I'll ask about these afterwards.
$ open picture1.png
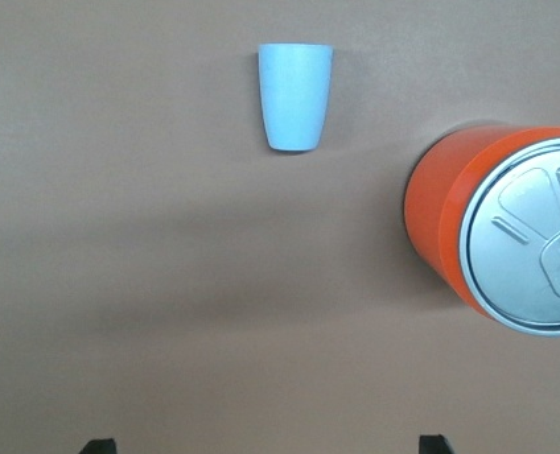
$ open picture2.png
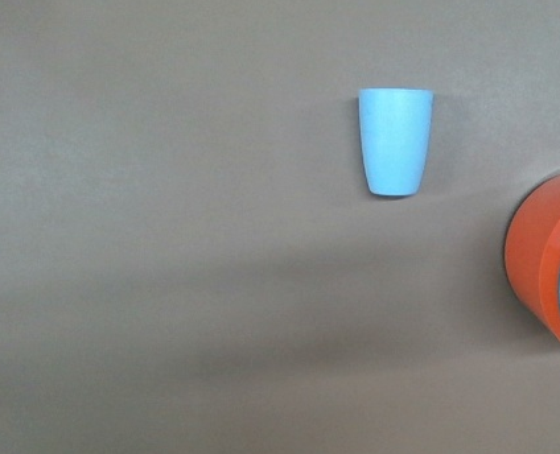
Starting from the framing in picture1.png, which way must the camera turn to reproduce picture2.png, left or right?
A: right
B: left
B
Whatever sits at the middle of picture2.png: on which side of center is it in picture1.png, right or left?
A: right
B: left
B
